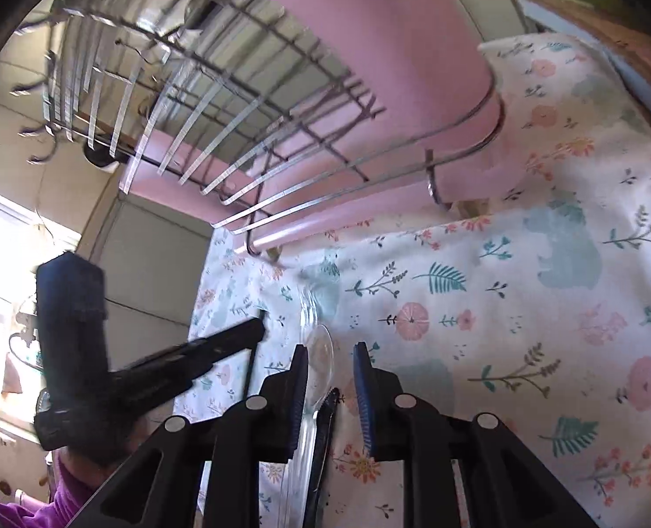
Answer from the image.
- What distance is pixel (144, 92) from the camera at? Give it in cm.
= 113.9
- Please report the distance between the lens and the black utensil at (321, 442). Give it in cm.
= 14.2
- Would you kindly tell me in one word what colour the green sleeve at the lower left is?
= Purple
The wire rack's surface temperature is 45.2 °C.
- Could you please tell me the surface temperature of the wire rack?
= 45.2 °C
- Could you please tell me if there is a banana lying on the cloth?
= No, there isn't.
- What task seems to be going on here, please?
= Handling utensils near a wire rack
